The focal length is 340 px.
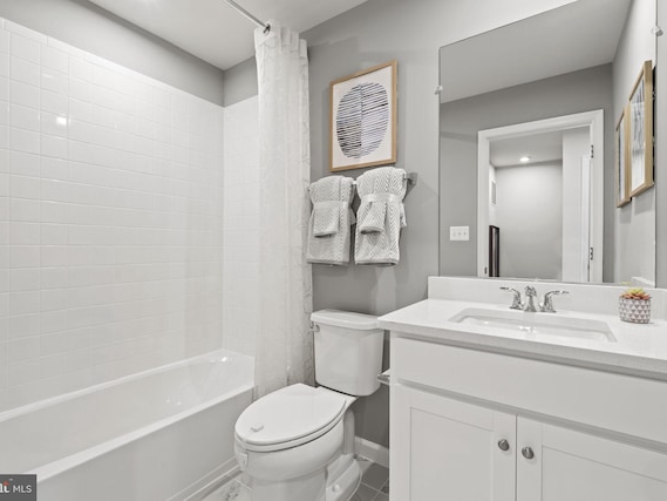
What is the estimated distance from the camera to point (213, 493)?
1640 mm

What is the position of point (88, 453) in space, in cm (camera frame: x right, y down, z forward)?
(-92, 76, 128)

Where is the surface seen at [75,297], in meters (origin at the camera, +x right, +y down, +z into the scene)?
(-1.36, 0.25, 1.80)

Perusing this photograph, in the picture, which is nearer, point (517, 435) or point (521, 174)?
point (517, 435)

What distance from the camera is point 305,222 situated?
2.00m

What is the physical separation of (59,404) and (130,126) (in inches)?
61.1

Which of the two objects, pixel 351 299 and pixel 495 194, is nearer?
pixel 495 194

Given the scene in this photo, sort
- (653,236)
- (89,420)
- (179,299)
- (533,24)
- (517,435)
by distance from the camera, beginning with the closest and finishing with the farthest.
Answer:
(517,435) → (653,236) → (533,24) → (89,420) → (179,299)

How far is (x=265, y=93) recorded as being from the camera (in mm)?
1875

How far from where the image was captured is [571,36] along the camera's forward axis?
1383 millimetres

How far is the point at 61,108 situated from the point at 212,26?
3.22ft

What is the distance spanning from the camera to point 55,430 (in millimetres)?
1658

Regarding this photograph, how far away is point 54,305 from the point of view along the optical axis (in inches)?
67.6

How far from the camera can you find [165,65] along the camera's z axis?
2229 millimetres

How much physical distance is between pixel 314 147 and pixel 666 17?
61.6 inches

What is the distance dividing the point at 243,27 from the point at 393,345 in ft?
6.84

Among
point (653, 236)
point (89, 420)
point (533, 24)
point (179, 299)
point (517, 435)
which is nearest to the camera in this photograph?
point (517, 435)

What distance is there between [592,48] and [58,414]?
2866 mm

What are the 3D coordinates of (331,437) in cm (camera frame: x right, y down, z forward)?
(-1, 75, 139)

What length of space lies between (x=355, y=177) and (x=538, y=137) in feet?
2.95

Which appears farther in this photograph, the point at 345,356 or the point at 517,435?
the point at 345,356

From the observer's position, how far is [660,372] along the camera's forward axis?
0.80 m

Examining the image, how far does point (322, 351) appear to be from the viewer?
180 cm
